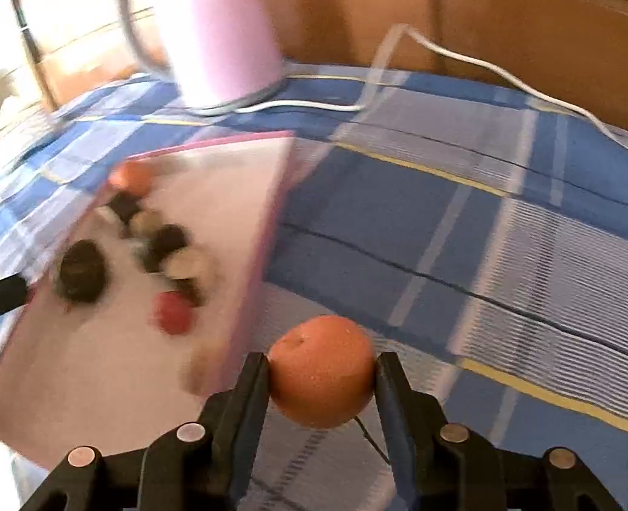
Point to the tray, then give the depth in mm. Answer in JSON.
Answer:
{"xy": [263, 234], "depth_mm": 234}

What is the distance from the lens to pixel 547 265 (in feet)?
0.726

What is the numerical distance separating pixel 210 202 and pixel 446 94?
303 millimetres

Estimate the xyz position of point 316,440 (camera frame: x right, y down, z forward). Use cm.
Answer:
(0.1, 9.1, 16.8)

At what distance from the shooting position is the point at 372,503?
0.141 m

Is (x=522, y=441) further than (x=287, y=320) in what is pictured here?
No

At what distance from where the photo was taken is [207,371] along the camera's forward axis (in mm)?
176

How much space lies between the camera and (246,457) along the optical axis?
0.078 metres

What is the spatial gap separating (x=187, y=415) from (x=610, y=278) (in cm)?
29.0

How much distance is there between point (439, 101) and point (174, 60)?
0.343 m

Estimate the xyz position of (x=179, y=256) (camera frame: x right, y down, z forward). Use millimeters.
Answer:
(-88, 1, 233)

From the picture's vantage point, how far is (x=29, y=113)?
22.48 inches

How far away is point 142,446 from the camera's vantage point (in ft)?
0.564

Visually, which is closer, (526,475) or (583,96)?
(526,475)

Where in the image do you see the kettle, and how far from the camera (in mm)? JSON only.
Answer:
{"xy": [221, 28], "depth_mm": 381}

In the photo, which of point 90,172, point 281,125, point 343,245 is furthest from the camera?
point 90,172

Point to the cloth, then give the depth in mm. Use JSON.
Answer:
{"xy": [541, 264], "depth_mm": 223}

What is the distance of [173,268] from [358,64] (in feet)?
1.462

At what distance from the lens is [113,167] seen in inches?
16.95

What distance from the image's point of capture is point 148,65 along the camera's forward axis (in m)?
0.429
